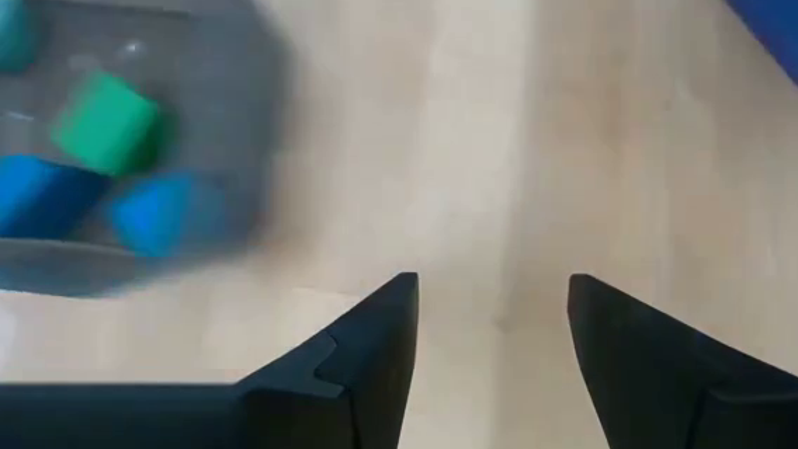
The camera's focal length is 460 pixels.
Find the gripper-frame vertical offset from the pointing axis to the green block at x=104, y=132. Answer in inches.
up: 1.0 inches
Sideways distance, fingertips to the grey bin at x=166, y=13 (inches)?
left: 6.0 inches
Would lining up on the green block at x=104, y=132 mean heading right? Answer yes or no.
no
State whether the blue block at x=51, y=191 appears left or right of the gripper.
left
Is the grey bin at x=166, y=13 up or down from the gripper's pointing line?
up
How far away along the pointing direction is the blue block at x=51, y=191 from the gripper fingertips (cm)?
9.6 centimeters
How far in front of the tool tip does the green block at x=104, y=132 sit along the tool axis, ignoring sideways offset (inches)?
4.2 inches
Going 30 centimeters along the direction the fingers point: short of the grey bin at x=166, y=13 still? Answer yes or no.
no
